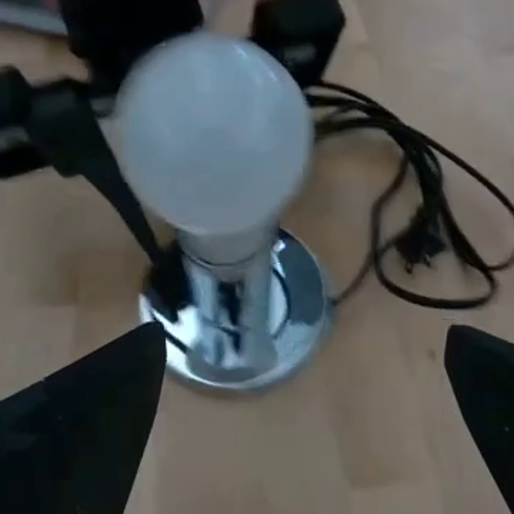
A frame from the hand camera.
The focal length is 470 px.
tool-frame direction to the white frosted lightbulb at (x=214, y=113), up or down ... up
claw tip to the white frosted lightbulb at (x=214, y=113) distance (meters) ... 0.067
